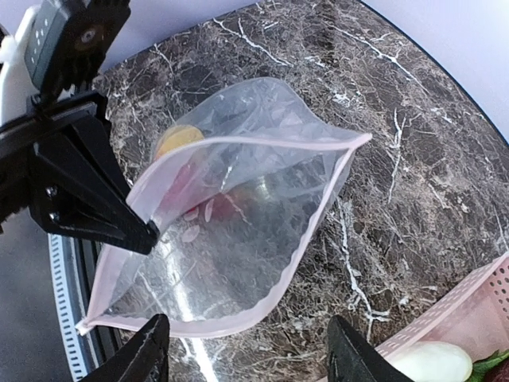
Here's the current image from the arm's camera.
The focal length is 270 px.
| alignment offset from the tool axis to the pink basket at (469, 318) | Right: 29.1 cm, down: 16.9 cm. |
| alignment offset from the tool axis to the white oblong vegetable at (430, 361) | Right: 19.2 cm, down: 16.1 cm. |
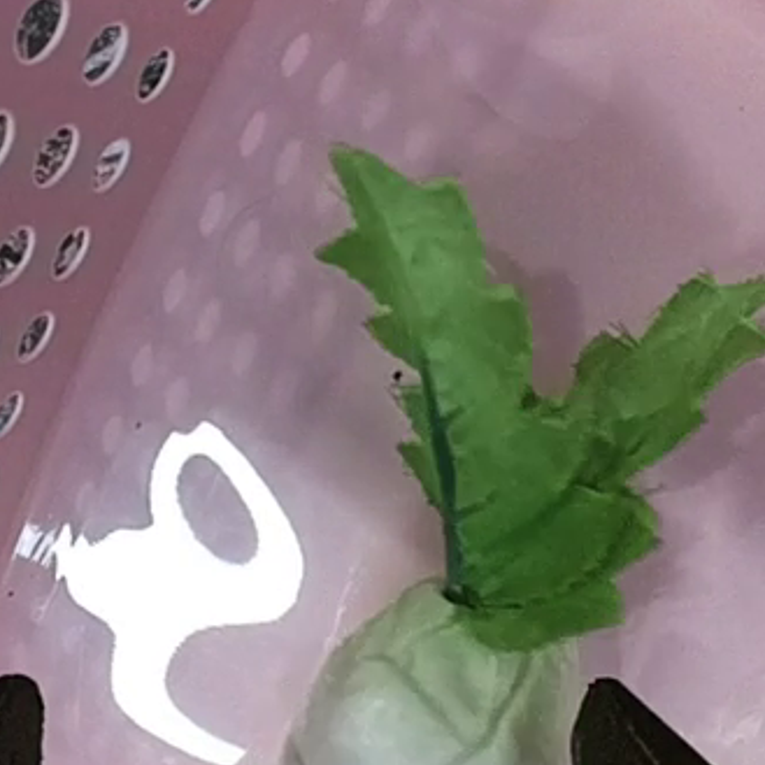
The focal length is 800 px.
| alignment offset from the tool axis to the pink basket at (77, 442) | Left: 4.4 cm, up: 0.5 cm. |
